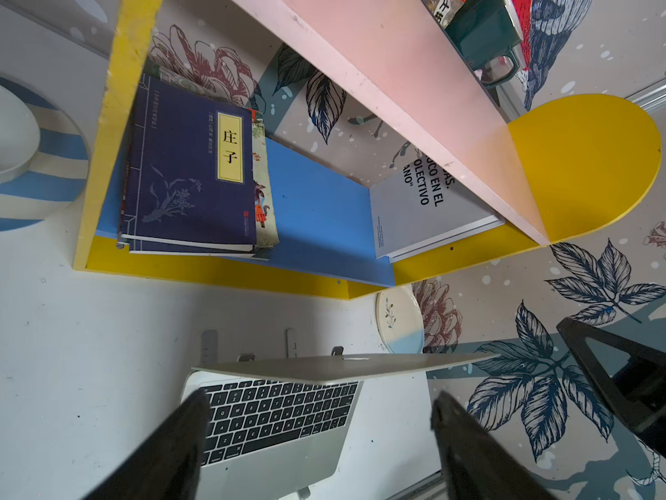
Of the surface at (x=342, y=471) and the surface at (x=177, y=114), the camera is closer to the surface at (x=177, y=114).
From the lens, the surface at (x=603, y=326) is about 62.6 cm away.
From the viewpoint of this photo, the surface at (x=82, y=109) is 40.4 cm away.
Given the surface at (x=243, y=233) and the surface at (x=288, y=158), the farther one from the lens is the surface at (x=288, y=158).
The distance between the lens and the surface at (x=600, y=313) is 63.3 cm.
